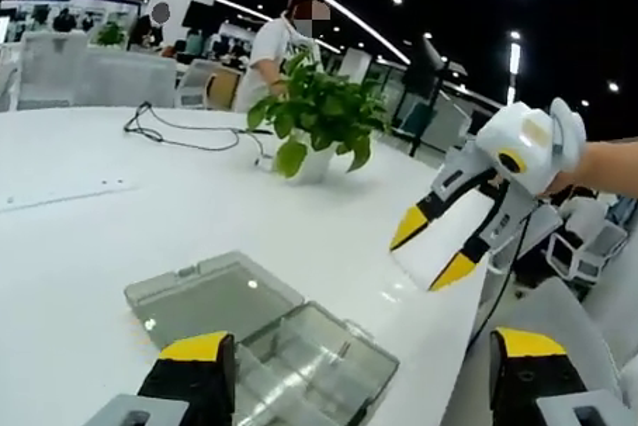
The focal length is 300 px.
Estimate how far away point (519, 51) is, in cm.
375.1
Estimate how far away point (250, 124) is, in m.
0.622
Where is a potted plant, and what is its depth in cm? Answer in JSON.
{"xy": [326, 118], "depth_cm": 65.0}
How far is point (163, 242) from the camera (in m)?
0.330
